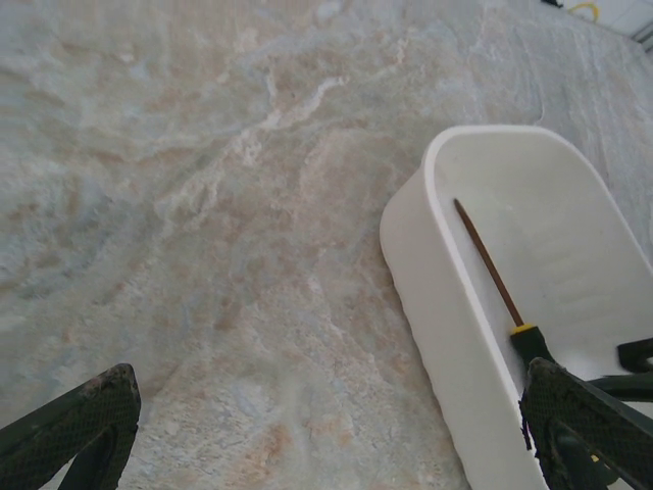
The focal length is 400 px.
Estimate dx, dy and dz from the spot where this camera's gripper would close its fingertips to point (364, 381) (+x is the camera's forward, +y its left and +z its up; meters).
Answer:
(0.115, -0.020, -0.038)

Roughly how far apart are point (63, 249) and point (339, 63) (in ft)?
0.736

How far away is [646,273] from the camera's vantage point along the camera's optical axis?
0.823 feet

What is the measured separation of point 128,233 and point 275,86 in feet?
0.455

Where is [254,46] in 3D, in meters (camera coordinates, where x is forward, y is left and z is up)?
(0.268, 0.048, 0.135)

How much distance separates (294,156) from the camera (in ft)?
0.810

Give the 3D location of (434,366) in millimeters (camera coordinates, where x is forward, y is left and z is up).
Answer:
(212, -58, -64)

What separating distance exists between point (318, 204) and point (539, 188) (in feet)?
0.552

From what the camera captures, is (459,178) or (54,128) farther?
(459,178)

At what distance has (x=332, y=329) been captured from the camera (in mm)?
214

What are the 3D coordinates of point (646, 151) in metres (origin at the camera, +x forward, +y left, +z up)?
(0.484, -0.393, 0.116)

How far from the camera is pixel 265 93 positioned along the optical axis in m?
0.257

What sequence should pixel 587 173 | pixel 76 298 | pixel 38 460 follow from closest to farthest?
pixel 38 460, pixel 76 298, pixel 587 173

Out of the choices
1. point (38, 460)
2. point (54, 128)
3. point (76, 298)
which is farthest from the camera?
point (54, 128)

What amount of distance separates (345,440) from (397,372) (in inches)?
1.87

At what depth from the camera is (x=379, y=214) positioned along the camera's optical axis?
0.258 metres

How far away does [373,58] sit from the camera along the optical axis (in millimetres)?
319

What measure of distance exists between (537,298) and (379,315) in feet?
0.452

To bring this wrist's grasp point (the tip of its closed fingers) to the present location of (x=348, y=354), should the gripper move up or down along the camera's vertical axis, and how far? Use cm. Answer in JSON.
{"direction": "down", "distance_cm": 2.4}

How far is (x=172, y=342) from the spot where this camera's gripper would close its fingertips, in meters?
0.108

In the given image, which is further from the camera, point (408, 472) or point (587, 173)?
point (587, 173)

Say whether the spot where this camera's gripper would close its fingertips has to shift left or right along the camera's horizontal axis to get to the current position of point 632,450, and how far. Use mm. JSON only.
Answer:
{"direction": "right", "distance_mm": 47}

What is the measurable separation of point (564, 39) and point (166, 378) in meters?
0.598

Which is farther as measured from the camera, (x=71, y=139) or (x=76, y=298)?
(x=71, y=139)

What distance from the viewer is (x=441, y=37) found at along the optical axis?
376mm

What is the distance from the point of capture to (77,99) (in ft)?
0.660

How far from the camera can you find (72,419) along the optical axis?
0.072m
